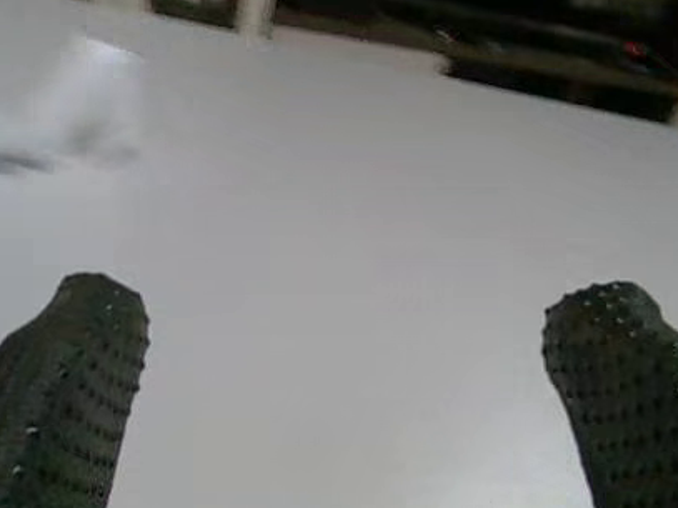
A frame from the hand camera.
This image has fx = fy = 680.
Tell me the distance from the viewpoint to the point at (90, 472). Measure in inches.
3.0 in
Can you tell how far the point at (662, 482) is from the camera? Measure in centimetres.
7.6 cm
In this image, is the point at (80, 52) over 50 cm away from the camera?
No
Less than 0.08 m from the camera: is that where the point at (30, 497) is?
Yes
